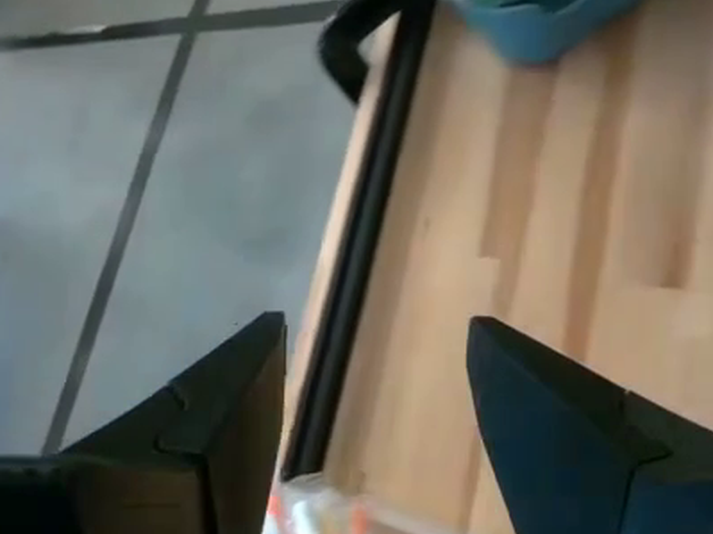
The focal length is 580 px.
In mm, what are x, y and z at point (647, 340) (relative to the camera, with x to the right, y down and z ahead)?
(153, 38, 313)

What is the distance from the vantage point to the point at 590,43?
1.226 feet

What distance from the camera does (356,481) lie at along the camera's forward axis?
1.182 ft

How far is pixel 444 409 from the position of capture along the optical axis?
34.9 centimetres

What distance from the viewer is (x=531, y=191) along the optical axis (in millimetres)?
363

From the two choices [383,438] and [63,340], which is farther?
[63,340]

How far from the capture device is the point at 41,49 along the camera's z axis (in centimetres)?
246.1

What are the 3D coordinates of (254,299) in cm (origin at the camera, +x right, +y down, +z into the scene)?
(-27.2, 8.5, 153.2)

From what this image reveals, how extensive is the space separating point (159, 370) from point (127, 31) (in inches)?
54.86

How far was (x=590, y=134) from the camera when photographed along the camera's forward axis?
35.7 cm

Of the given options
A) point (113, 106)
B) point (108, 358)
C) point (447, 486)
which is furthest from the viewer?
point (113, 106)

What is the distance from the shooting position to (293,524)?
0.264 m

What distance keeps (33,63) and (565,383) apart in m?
2.935

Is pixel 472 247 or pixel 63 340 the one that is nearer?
pixel 472 247

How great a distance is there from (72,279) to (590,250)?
1.898 meters

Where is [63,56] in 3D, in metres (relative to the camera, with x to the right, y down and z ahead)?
(-1.244, -0.895, 2.359)

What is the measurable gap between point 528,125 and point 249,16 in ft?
5.728

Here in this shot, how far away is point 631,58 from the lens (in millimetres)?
359

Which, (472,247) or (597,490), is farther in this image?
(472,247)

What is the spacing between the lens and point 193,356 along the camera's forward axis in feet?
5.119

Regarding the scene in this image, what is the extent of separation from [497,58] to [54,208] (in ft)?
6.736

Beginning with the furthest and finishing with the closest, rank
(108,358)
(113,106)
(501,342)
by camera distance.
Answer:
(113,106) > (108,358) > (501,342)

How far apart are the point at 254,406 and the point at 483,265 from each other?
30.1 centimetres
